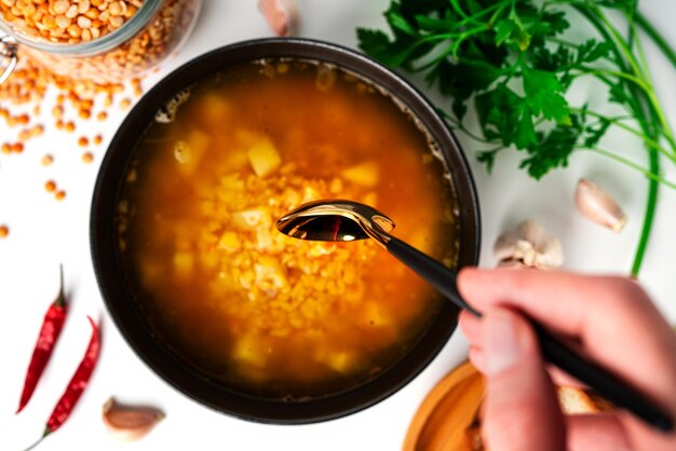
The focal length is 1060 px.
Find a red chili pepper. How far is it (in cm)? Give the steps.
Location: (44, 344)
Endpoints: (17, 412), (63, 268)
Apparent size = √((63 - 17)² + (412 - 268)²) = 151 px
Real size ≈ 7.3 cm
Depth = focal length × real size / apparent size = 1060 × 7.3 / 151 = 51.2 cm
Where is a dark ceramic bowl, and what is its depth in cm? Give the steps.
Location: (139, 324)
Endpoints: (233, 414), (308, 42)
Apparent size = √((308 - 233)² + (414 - 42)²) = 379 px
Real size ≈ 17.3 cm
Depth = focal length × real size / apparent size = 1060 × 17.3 / 379 = 48.4 cm
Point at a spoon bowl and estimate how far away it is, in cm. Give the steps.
Location: (336, 222)
Endpoints: (279, 220), (393, 223)
Apparent size = √((393 - 279)² + (223 - 220)²) = 114 px
Real size ≈ 4.9 cm
Depth = focal length × real size / apparent size = 1060 × 4.9 / 114 = 45.6 cm
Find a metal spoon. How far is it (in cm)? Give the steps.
Location: (445, 284)
Endpoints: (302, 206), (672, 423)
Apparent size = √((672 - 302)² + (423 - 206)²) = 429 px
Real size ≈ 15.7 cm
Depth = focal length × real size / apparent size = 1060 × 15.7 / 429 = 38.8 cm
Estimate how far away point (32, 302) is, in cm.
51.8
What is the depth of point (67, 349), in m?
0.517
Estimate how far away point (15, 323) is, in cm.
51.9
